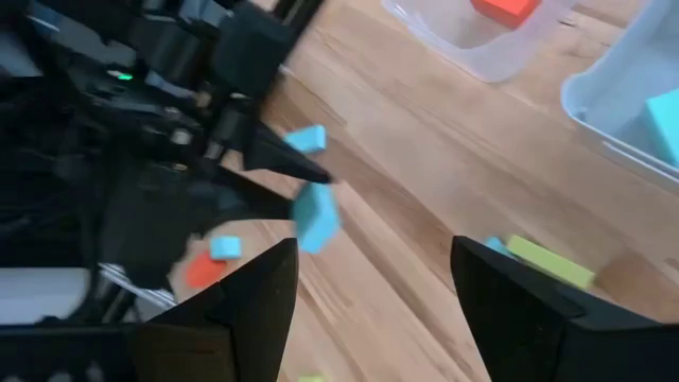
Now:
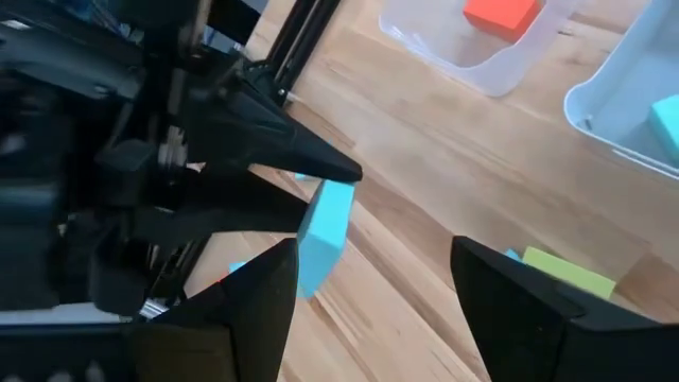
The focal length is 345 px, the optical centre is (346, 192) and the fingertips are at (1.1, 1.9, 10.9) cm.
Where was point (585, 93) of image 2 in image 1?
[581, 85]
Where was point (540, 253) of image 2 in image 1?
[524, 241]
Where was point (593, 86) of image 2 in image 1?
[590, 78]
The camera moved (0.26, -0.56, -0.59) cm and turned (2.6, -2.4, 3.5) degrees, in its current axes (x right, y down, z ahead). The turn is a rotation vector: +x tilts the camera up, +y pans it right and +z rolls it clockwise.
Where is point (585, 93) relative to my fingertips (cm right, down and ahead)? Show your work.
Same point in image 1: (581, 85)
Lens distortion: small
Without the rotation = (581, 85) rotated by (-2.6, 2.4, -3.5) degrees = (593, 84)
Disparity in y = 84 - 93 = -9 px, too small to triangulate
Estimated depth ≈ 24.9 cm
Right of the camera ≈ 17.4 cm
Down from the camera ≈ -7.2 cm
Offset = (right, down, depth) - fingertips = (17.4, -7.2, 24.9) - (1.1, 1.9, 10.9) = (16.3, -9.1, 14.0) cm
Would closing now pinch that exact spot? no
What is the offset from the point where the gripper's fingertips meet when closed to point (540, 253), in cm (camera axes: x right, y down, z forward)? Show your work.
Same point in image 1: (524, 241)
Lens distortion: small
Without the rotation = (524, 241) rotated by (-2.6, 2.4, -3.5) degrees = (547, 247)
Disparity in x = 547 - 540 = 7 px, too small to triangulate
Estimated depth ≈ 28.1 cm
Right of the camera ≈ 16.0 cm
Down from the camera ≈ 5.0 cm
Offset = (right, down, depth) - fingertips = (16.0, 5.0, 28.1) - (1.1, 1.9, 10.9) = (14.9, 3.1, 17.2) cm
Would closing now pinch that exact spot? no
